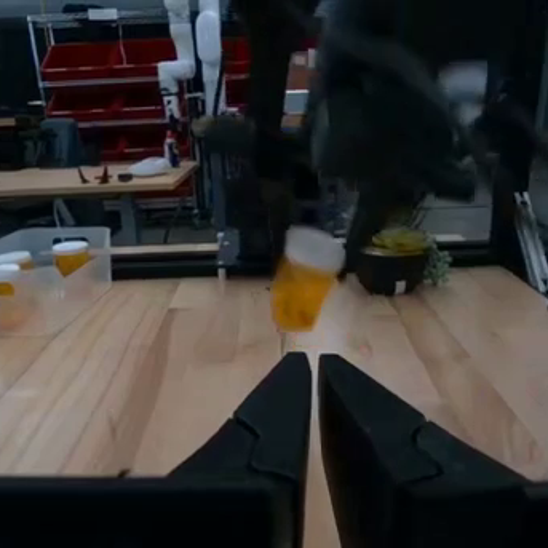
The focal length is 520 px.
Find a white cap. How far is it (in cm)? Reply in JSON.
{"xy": [313, 250], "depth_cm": 35.5}
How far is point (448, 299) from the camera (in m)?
0.645
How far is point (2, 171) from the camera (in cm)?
246.7
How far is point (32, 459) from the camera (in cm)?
38.4
